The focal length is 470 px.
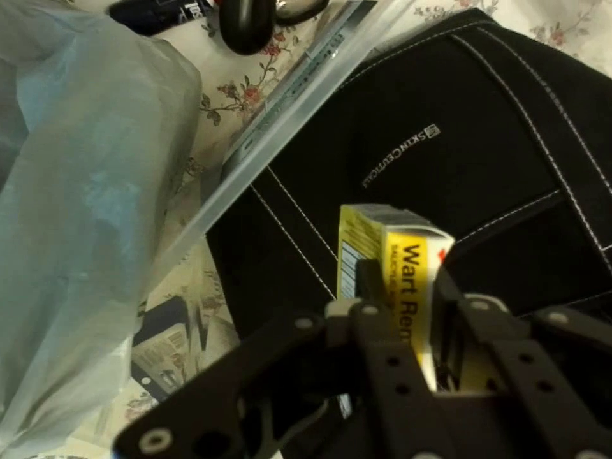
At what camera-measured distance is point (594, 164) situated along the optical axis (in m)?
0.336

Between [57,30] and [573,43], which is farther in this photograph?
[573,43]

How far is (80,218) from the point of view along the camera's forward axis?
293 millimetres

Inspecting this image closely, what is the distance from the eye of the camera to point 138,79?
1.089ft

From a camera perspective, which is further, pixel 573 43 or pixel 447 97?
pixel 573 43

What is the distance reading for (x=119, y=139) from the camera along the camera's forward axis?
1.014ft

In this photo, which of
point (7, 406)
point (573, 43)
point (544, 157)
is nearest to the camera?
point (7, 406)

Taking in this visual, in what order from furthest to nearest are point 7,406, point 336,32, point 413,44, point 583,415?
point 413,44
point 336,32
point 7,406
point 583,415

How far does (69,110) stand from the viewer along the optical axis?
1.020ft

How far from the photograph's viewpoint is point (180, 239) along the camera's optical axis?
10.48 inches

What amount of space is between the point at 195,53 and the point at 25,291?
287mm

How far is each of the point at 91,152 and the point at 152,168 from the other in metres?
0.040

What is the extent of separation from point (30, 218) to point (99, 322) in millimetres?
89

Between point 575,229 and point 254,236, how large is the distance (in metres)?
0.272

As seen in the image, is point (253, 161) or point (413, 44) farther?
point (413, 44)

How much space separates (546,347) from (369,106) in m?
0.326

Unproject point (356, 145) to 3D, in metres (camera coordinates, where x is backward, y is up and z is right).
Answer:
(-0.417, 0.075, 0.045)

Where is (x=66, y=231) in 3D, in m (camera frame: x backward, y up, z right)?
(-0.290, -0.001, -0.146)

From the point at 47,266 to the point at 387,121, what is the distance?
27.6 cm

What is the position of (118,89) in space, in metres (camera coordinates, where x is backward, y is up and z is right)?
(-0.324, 0.096, -0.128)

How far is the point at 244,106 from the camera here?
0.494m

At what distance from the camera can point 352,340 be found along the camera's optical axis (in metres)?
0.115

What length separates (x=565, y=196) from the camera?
343 mm
